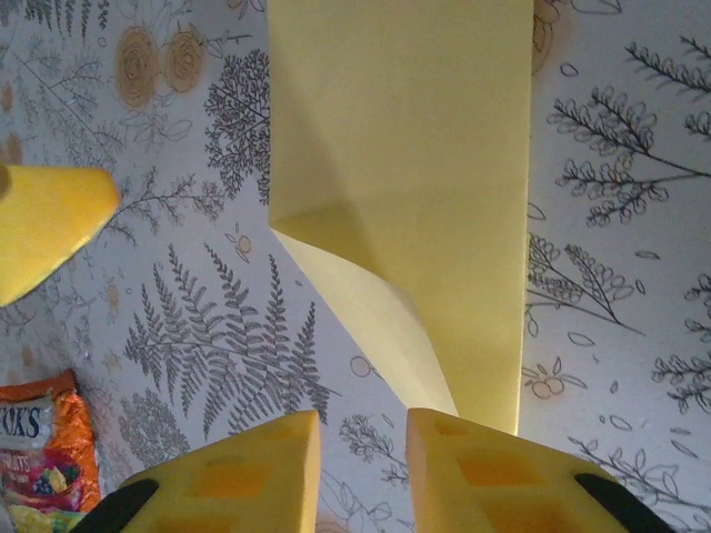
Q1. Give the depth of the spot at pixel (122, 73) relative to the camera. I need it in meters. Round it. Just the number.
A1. 0.23

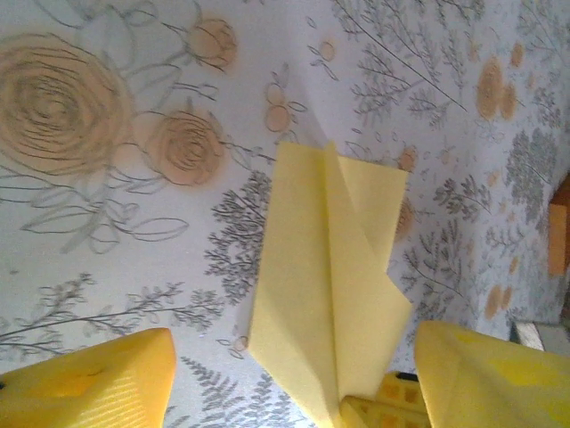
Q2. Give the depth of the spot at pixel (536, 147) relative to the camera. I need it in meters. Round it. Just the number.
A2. 0.36

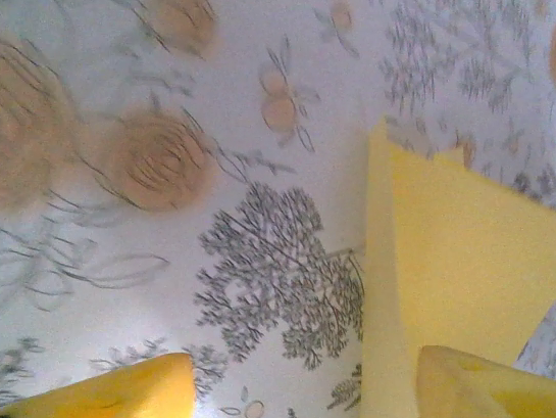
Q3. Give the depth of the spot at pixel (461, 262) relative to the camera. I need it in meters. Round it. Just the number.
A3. 0.16

